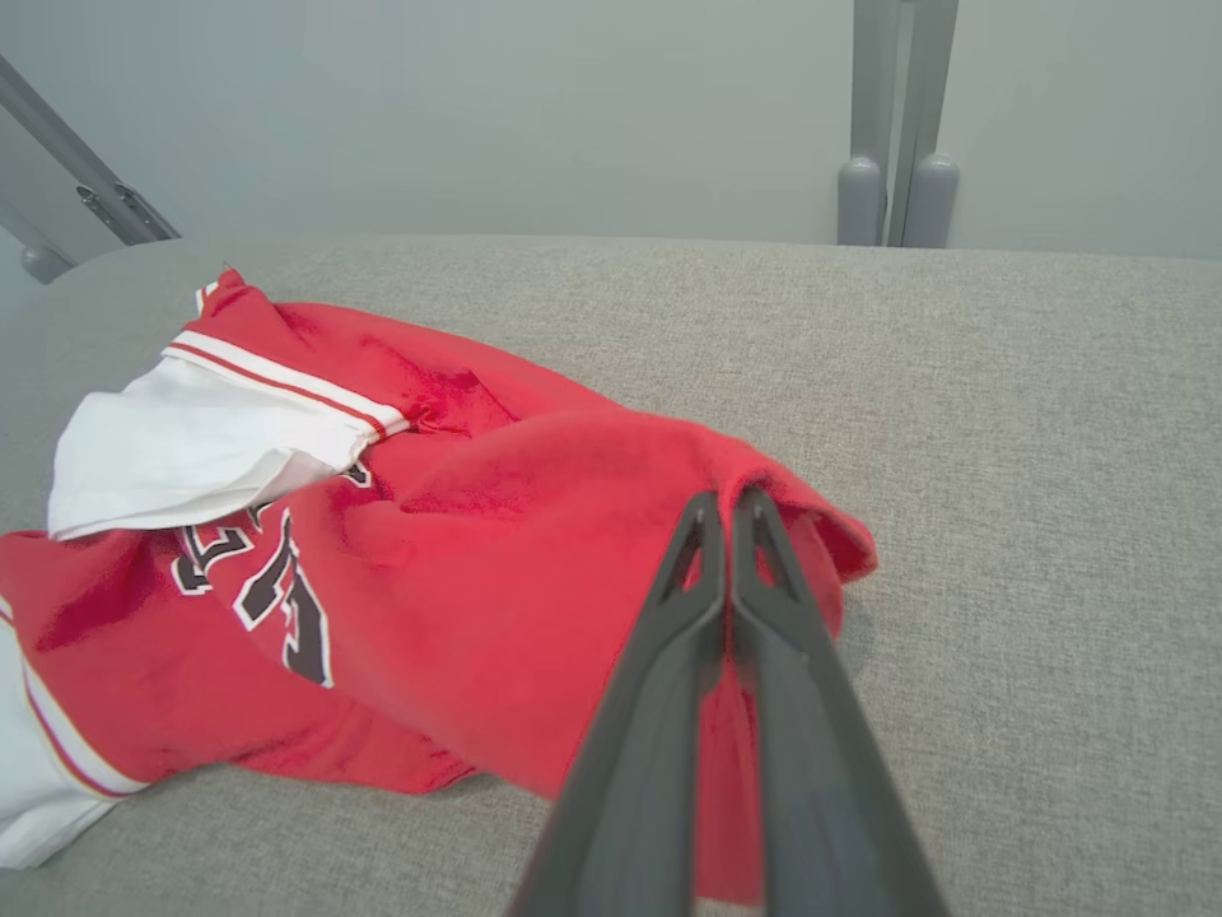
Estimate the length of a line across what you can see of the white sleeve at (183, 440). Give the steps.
Real size ≈ 12.5 cm
Edge pixels: (56, 454), (348, 422)
Apparent size = sqrt((348 - 56)^2 + (454 - 422)^2) = 294 px
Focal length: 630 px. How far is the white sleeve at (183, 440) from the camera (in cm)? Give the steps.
Depth = focal length * real size / apparent size = 630 * 12.5 / 294 = 26.8 cm
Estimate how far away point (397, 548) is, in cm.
20.9
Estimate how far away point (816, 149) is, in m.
0.59
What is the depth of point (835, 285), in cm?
32.9
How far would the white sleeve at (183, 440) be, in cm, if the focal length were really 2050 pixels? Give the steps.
Depth = focal length * real size / apparent size = 2050 * 12.5 / 294 = 87.2 cm
